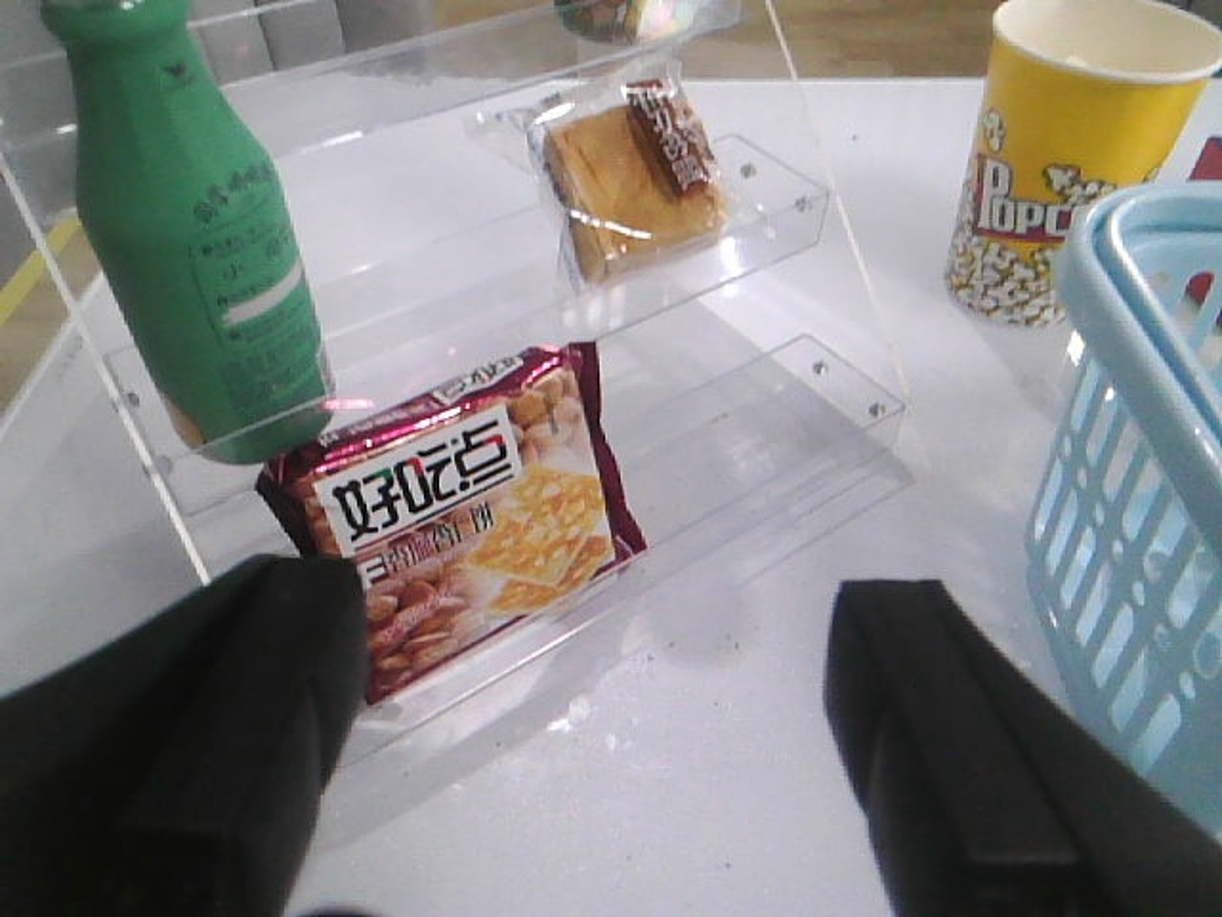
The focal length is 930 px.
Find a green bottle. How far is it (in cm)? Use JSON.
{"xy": [180, 199], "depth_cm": 30.2}
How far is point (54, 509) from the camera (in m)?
0.498
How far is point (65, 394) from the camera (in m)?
0.559
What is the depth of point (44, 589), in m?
0.461
